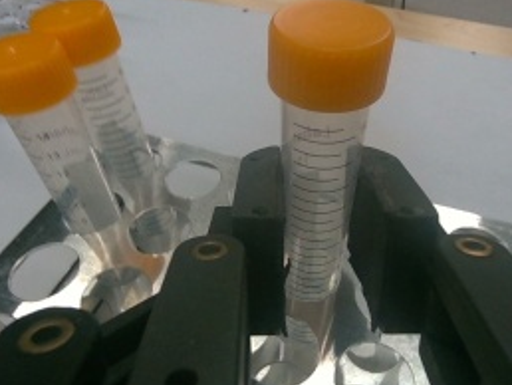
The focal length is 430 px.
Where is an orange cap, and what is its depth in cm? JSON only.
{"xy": [330, 34], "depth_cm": 6.5}
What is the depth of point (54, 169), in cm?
11.3
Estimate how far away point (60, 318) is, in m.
0.061
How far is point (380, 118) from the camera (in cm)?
28.9
